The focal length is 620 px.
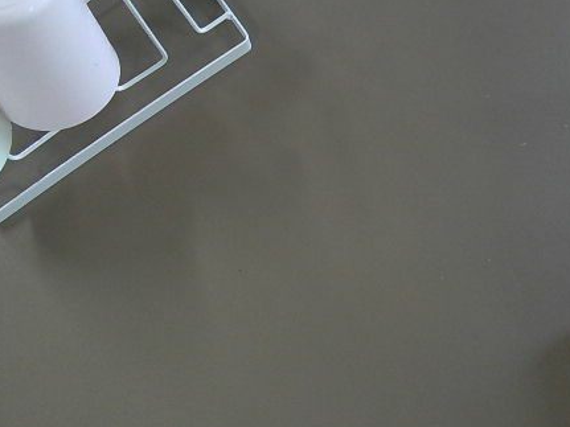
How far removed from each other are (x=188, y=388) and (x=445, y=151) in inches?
9.26

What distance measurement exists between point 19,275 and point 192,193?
132 millimetres

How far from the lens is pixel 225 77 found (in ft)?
1.482

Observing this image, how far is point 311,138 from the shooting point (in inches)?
17.12

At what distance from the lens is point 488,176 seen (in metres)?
0.415

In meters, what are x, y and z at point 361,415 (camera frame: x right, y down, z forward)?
(0.049, 0.129, 0.392)

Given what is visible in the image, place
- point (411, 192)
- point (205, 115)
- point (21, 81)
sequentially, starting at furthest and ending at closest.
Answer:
1. point (205, 115)
2. point (411, 192)
3. point (21, 81)

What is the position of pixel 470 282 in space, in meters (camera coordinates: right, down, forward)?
(0.122, 0.045, 0.402)

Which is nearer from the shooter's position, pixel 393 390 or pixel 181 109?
pixel 393 390

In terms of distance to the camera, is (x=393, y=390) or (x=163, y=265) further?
(x=163, y=265)

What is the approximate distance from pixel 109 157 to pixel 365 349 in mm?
225

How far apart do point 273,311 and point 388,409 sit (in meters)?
0.097

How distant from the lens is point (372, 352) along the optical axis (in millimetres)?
399

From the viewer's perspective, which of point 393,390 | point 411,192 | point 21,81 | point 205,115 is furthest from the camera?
point 205,115

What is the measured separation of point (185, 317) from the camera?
0.417 meters

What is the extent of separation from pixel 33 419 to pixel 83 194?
0.505 ft

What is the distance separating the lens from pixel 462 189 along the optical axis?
0.416 meters

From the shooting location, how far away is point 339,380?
1.305 feet

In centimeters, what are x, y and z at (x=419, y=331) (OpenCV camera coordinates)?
(8.8, 7.7, 39.9)

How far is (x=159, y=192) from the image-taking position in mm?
438

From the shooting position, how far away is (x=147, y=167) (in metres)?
0.443

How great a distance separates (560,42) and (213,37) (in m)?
0.251

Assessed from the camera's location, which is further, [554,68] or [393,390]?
[554,68]
